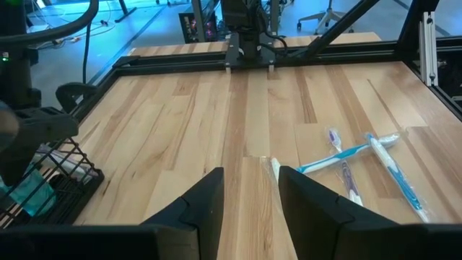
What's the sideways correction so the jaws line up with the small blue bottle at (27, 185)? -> 25.3 cm to the left.
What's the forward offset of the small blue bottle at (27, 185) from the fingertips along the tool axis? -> Approx. 13.8 cm.
